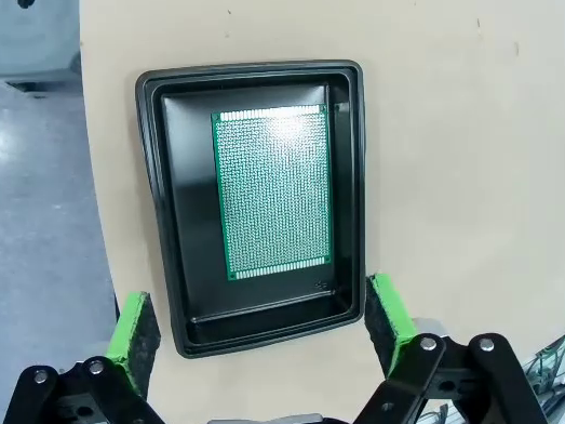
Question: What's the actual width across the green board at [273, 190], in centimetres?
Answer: around 7.9 cm

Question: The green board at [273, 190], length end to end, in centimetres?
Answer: around 11.8 cm

